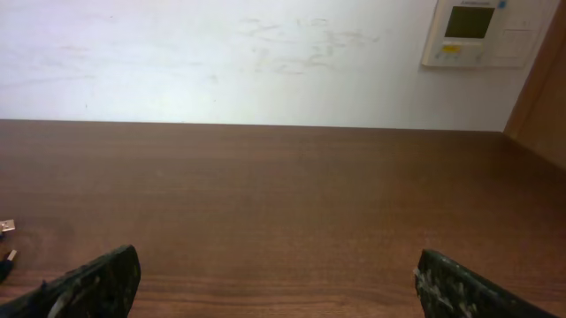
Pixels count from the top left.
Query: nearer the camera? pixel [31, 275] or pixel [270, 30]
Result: pixel [31, 275]
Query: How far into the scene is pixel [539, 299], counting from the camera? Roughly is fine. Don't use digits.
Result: twenty-eight centimetres
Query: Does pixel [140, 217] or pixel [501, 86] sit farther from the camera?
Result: pixel [501, 86]
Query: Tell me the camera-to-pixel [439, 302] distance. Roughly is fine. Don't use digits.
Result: eight centimetres
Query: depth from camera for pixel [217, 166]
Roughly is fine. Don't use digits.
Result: forty-seven centimetres
